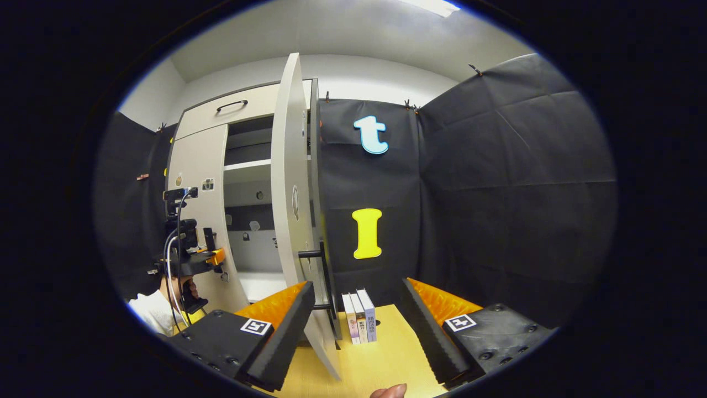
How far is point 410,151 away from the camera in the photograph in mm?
1015

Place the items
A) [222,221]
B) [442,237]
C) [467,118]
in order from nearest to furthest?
[222,221] < [467,118] < [442,237]

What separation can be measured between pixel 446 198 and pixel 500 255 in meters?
0.437

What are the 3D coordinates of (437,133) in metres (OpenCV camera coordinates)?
(0.480, -0.461, 0.878)

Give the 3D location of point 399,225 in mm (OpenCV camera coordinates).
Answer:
(248, 140, 963)

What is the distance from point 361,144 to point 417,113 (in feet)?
1.819

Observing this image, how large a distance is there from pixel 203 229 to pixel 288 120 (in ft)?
1.134

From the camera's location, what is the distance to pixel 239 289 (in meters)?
0.329

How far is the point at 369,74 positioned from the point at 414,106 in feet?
1.502

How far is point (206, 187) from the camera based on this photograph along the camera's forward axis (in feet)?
1.045

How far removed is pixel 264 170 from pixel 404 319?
838 millimetres

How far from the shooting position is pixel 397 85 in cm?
106.4

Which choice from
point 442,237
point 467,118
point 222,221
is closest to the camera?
point 222,221

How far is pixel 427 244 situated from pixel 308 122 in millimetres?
908

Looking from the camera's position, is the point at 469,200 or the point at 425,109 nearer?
the point at 469,200

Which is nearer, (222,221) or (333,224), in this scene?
(222,221)

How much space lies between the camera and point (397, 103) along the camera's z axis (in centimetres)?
105.0

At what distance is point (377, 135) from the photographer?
3.173 ft

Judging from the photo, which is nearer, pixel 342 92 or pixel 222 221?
pixel 222 221

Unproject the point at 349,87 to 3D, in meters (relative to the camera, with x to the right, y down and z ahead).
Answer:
(-0.038, -0.920, 0.988)

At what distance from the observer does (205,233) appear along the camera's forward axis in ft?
0.963

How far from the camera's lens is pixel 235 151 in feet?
2.040

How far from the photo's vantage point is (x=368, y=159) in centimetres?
94.3
